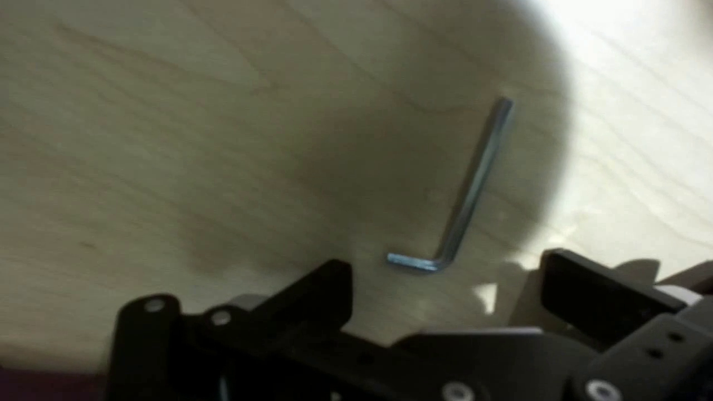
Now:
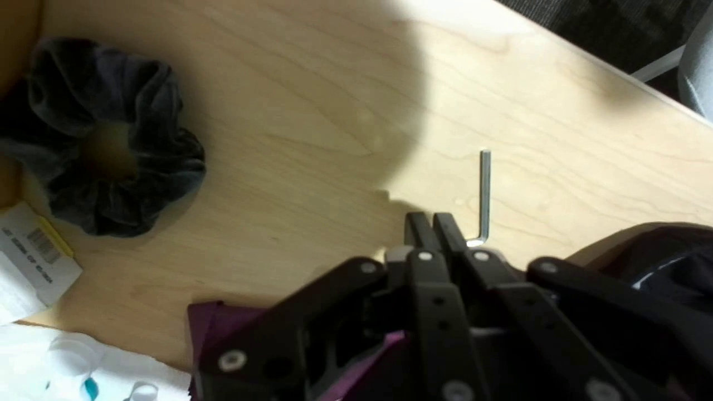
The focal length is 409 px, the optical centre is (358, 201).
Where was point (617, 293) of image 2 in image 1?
on the gripper
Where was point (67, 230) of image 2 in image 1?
out of view
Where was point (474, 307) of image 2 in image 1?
on the gripper
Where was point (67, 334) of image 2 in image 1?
out of view
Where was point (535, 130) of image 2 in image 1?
[582, 66]
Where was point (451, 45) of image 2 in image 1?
out of view
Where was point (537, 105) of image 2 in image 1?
[591, 15]
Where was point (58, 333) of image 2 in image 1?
out of view
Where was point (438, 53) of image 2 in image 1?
out of view
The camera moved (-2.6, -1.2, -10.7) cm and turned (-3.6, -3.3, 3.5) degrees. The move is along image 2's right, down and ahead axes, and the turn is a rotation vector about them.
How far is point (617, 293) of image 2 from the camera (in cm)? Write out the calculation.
In image 1: it moves with the camera, so can't triangulate
Estimated depth ≈ 10.9 cm
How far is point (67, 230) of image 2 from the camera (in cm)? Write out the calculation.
In image 1: out of view, so can't triangulate
Estimated depth ≈ 22.9 cm
